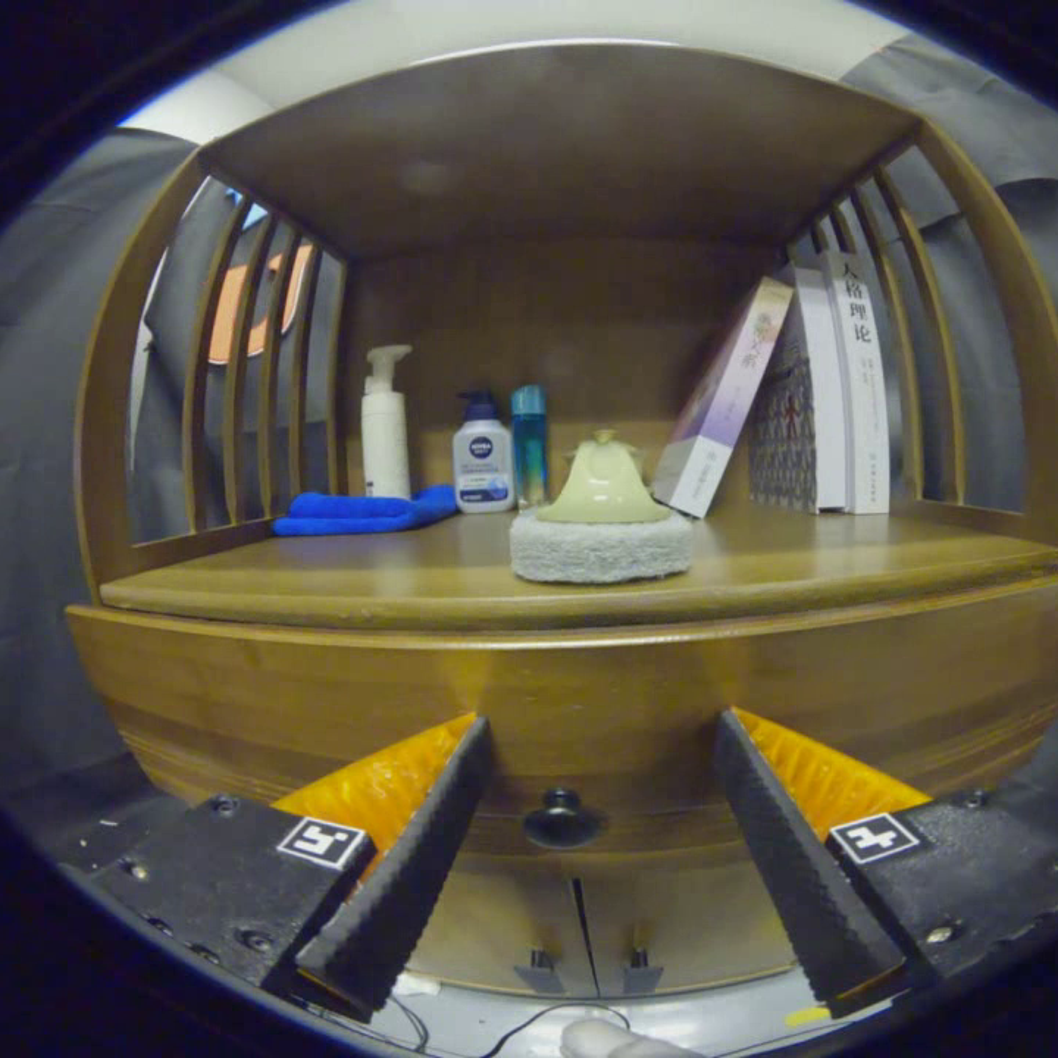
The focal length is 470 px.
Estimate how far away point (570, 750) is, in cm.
14.0
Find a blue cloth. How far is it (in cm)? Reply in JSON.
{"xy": [326, 516], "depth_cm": 34.6}
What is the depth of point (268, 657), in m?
0.134
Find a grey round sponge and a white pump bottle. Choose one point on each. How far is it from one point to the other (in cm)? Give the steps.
Grey round sponge: pixel (567, 553), depth ~ 16.7 cm
White pump bottle: pixel (385, 423), depth ~ 40.1 cm
Offset across the image ~ 22.8 cm
Depth offset = 40.1 - 16.7 = 23.4 cm
Distance = sqrt(offset across the image**2 + depth offset**2) = sqrt(22.8**2 + 23.4**2) = 32.7 cm
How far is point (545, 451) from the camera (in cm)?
46.6
